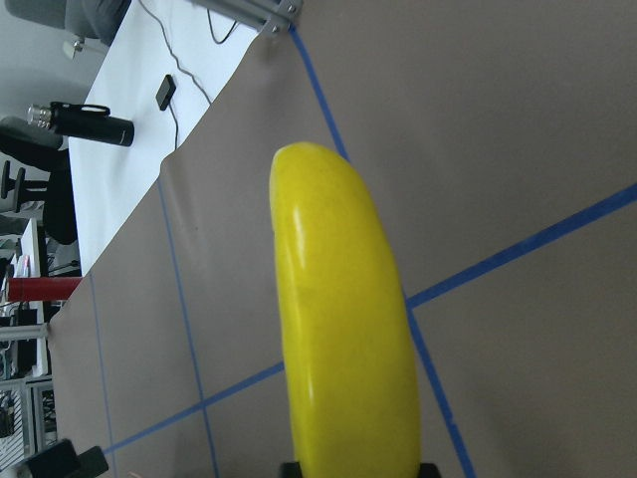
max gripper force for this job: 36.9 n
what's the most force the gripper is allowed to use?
36.9 n
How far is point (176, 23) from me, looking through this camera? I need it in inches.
36.0 inches.
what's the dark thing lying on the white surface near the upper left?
a black bottle
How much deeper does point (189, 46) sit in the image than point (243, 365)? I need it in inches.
9.5 inches.
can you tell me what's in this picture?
a yellow banana held up close to the camera over a grayish-brown surface marked with blue lines, with a white table, a black bottle and some office stuff off to the left.
